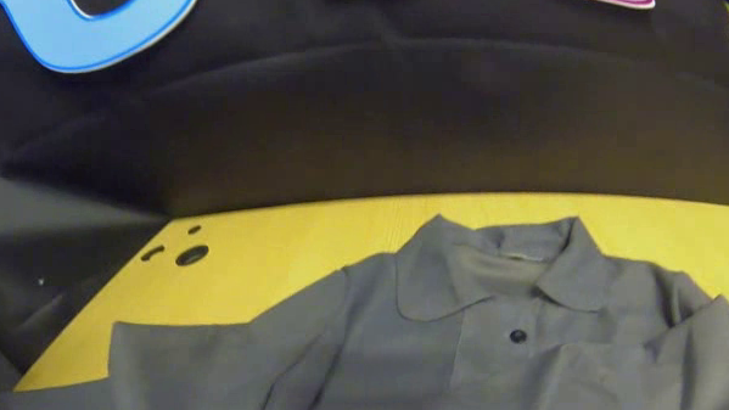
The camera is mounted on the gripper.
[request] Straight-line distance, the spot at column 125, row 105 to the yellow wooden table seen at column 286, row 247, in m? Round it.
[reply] It comes to 0.31 m.
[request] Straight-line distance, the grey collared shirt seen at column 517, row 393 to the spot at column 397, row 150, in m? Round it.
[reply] It comes to 0.35 m.
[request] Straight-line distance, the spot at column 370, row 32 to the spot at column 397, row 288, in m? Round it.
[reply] It comes to 0.30 m.
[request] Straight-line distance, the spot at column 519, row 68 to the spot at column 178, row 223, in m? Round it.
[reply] It comes to 0.58 m.
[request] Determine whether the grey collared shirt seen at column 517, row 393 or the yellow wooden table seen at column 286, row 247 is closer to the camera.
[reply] Looks like the grey collared shirt.
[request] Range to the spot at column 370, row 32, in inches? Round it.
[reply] It's 15 in away.
